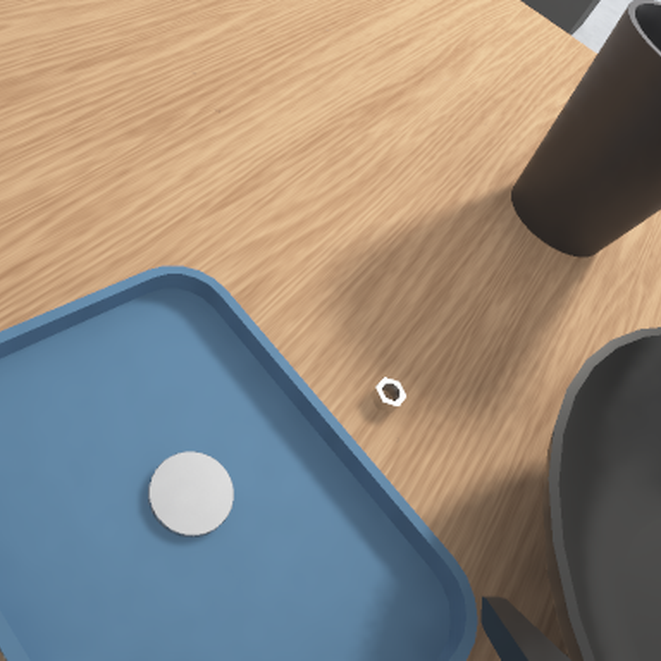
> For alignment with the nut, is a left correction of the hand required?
no
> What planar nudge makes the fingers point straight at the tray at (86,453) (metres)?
0.036m left, then 0.008m up
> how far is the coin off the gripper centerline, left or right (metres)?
0.009m left
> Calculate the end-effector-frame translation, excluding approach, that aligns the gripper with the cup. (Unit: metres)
0.152m right, then 0.107m up
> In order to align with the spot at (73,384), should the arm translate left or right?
left
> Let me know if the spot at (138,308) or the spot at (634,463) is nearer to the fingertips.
the spot at (138,308)
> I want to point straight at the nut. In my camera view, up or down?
up
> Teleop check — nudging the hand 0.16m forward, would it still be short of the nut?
no
